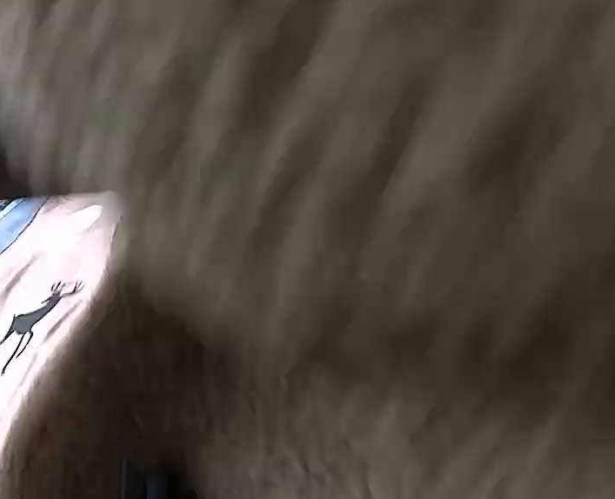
From the viewpoint of this photo, the surface at column 25, row 262 is 458 mm away.
From the camera's viewpoint, the closer of the surface at column 5, row 313 and the surface at column 1, row 390 is the surface at column 1, row 390.
The range from the camera to the surface at column 72, row 264 is 410 mm.
